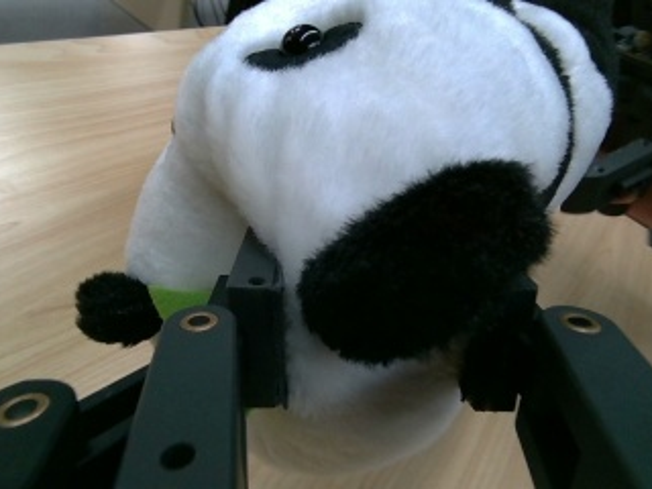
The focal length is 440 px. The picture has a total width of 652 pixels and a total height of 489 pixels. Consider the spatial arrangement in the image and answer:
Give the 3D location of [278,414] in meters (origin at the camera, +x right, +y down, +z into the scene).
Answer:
(-0.011, 0.041, 0.105)

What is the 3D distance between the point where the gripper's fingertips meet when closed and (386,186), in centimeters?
3.7

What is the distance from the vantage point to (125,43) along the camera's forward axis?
40.8 cm

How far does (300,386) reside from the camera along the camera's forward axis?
0.086m

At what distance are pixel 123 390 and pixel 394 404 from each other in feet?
0.188

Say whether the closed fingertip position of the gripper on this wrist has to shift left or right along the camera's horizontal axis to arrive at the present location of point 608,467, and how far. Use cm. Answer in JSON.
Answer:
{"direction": "right", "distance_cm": 2.4}

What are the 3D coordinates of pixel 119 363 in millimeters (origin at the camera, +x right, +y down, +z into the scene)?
(-95, 54, 198)

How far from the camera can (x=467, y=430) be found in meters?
0.237

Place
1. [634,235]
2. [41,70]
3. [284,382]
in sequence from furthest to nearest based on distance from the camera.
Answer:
1. [634,235]
2. [41,70]
3. [284,382]

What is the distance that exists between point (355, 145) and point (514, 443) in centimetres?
22.5

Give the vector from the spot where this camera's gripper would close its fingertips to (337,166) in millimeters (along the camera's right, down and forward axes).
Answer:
(-5, -21, -29)

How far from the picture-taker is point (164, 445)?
49 mm

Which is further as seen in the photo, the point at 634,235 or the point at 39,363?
the point at 634,235

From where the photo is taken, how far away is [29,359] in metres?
0.186

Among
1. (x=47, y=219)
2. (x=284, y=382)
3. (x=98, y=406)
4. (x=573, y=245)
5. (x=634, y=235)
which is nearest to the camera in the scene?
(x=98, y=406)

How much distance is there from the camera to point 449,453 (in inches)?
8.82

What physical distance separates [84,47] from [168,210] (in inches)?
13.96

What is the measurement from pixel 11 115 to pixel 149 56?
156mm

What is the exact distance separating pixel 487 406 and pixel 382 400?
0.023 meters

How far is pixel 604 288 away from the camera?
15.02 inches

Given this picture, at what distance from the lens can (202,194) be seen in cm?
11.0

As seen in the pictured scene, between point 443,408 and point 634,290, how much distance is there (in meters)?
0.382

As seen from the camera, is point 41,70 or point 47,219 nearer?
point 47,219

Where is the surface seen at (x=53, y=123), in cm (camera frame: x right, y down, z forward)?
(-18.8, -8.4, 29.6)

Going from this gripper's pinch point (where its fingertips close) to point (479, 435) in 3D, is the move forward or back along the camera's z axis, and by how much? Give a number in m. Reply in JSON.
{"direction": "forward", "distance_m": 0.125}

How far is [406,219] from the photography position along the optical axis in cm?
7.8

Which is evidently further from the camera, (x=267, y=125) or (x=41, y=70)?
(x=41, y=70)
